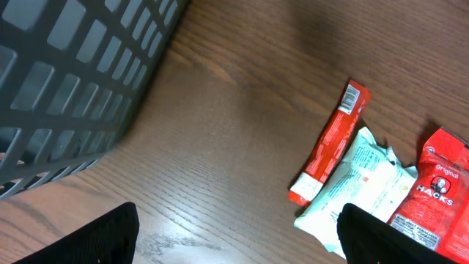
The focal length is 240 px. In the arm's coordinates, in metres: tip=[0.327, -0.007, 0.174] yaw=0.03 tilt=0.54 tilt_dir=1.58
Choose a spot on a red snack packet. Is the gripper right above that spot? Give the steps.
Red snack packet: at (327, 151)
Going straight down, the gripper lands at: (233, 173)
Error right in the image ≈ 0.107 m
Error up in the image ≈ 0.027 m
Image right, in the arm's axes = (cos(yaw), sin(yaw)) = (cos(0.03), sin(0.03)) = (1.000, 0.030)
Image up, in the arm's axes = (-sin(yaw), cos(yaw)) = (-0.030, 1.000)
Move = error right * image right + error up * image up = 0.107 * (1.000, 0.030) + 0.027 * (-0.030, 1.000) = (0.106, 0.030) m
Goal = tip + move = (0.327, -0.007) + (0.106, 0.030) = (0.433, 0.023) m
Distance to move = sqrt(0.106^2 + 0.030^2) = 0.110 m
Lined up (within 0.02 m)? 0.110 >= 0.02, so no
